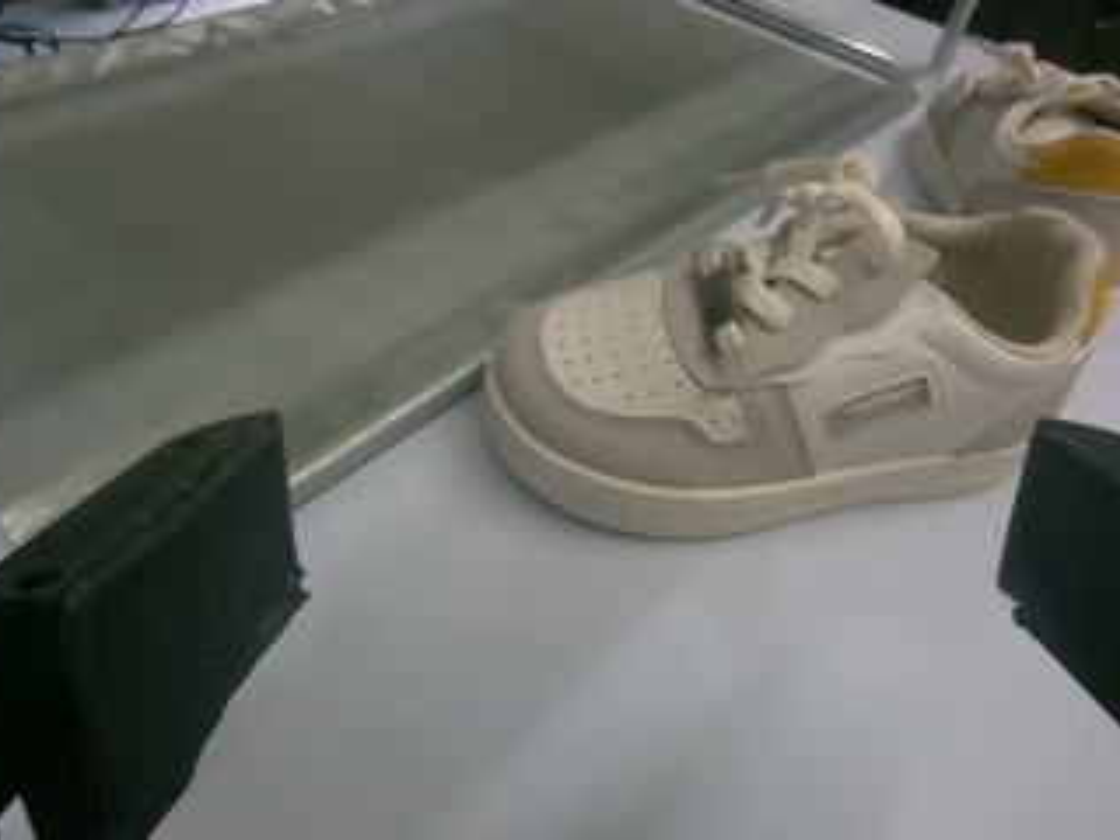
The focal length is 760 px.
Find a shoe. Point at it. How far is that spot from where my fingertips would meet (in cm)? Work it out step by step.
Where the fingertips would meet: at (642, 471), depth ≈ 11.4 cm
Shoe: at (792, 376), depth ≈ 17.7 cm
Forward = object depth - fingertip depth = 17.7 - 11.4 = 6.3 cm
Right of the fingertips ≈ 4.0 cm
Down from the fingertips ≈ -1.8 cm
Distance = √(forward² + right² + down²) = √(6.3² + 4.0² + (-1.8)²) = 7.7 cm
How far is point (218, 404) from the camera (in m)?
0.212
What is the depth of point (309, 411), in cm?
21.3
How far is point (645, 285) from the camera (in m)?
0.201
